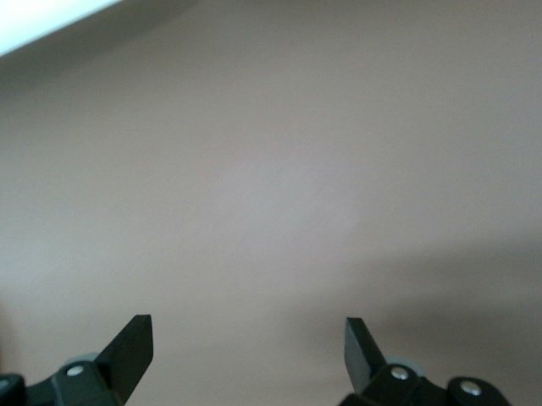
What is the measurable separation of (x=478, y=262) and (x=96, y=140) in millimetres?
387

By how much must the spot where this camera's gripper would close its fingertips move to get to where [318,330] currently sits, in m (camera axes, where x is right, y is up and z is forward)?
(0.049, -0.048, 0.116)

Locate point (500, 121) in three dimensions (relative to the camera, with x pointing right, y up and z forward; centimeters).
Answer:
(17.4, 6.4, 24.8)

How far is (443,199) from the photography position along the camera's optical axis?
0.257m

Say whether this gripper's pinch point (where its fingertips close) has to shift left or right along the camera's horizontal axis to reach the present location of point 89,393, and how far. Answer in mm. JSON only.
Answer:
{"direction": "left", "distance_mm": 41}

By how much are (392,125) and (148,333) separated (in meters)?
0.234

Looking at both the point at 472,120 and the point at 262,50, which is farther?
the point at 262,50

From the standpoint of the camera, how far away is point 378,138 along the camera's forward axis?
0.274 metres

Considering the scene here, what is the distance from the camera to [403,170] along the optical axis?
26.7cm

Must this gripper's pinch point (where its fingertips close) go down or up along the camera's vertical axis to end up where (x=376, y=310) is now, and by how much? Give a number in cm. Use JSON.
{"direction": "down", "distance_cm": 2.7}

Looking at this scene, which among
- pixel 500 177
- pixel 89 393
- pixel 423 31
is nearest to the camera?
pixel 89 393

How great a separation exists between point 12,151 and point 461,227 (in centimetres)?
49.7

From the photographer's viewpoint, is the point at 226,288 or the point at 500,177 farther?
the point at 226,288

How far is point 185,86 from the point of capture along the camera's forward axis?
13.05 inches

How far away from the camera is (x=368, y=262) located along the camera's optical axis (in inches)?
10.66

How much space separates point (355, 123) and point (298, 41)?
0.314ft

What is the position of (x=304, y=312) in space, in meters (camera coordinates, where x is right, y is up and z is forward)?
(0.027, -0.094, 0.284)

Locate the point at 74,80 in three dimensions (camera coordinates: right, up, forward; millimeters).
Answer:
(-230, 143, 375)

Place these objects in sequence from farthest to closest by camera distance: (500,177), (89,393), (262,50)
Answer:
(262,50), (500,177), (89,393)

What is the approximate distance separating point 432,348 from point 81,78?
445mm

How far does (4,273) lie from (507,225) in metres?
0.526

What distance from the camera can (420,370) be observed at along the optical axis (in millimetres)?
254

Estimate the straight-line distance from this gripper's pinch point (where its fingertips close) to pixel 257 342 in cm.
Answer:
14.7

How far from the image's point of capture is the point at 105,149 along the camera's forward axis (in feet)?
1.171

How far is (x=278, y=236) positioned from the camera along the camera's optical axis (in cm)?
29.5

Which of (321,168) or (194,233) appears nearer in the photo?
(321,168)

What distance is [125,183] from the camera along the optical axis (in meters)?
0.347
